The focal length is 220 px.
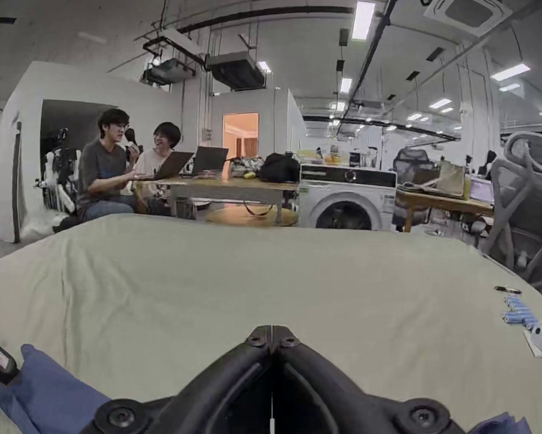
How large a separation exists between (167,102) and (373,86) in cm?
703.5

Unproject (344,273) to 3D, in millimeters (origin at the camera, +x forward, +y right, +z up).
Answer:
(527, 189, -144)

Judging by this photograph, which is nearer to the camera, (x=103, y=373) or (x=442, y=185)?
(x=103, y=373)

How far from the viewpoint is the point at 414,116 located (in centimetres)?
662.6

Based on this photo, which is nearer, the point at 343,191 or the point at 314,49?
the point at 343,191

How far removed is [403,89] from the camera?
6479 mm

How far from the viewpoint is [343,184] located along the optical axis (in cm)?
119.9

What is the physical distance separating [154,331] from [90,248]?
0.547m

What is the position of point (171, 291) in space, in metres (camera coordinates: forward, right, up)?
(0.419, -0.216, -0.158)

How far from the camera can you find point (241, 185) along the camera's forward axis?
1.101 m

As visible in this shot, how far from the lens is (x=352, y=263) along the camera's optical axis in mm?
593

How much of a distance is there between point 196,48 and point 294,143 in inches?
164.19

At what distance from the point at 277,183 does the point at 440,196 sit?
1016mm

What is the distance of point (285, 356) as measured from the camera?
75 mm

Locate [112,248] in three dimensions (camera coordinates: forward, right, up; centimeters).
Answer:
(61.6, -54.8, -9.9)

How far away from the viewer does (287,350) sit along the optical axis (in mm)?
78

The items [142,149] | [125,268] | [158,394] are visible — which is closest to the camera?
[158,394]

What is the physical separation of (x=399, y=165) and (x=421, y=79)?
7.009 meters

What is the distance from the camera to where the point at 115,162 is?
1.372m

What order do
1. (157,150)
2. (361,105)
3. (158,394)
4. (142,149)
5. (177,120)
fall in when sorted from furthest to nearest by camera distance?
(361,105) → (177,120) → (142,149) → (157,150) → (158,394)

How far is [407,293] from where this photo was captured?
0.421m

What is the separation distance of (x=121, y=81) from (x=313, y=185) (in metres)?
5.333

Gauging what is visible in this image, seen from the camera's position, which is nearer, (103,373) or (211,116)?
(103,373)
